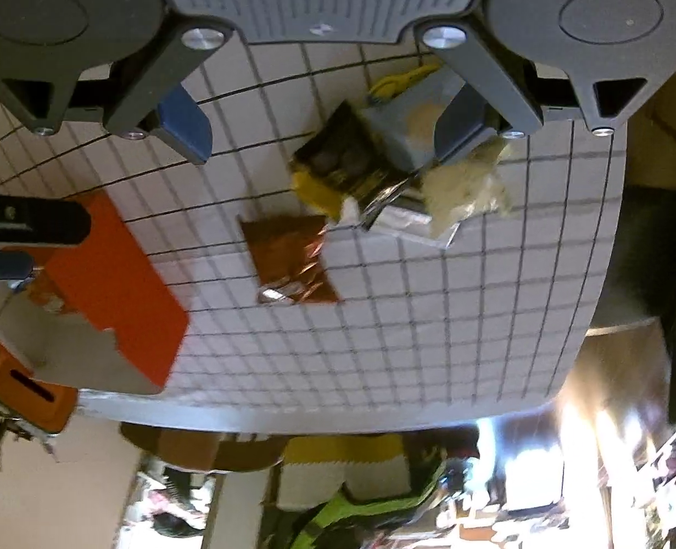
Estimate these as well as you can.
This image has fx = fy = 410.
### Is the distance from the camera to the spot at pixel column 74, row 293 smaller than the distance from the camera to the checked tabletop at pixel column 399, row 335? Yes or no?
yes

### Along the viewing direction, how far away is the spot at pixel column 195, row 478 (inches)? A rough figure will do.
126

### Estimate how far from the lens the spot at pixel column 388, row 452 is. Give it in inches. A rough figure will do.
77

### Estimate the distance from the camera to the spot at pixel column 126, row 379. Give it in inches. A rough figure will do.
18

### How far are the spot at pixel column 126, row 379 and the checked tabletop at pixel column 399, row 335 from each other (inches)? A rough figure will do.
13

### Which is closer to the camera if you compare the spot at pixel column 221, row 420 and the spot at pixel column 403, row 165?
spot at pixel column 403, row 165

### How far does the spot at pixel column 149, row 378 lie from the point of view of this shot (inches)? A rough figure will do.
16

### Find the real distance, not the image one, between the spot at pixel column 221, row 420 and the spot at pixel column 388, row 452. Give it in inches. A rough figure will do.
58

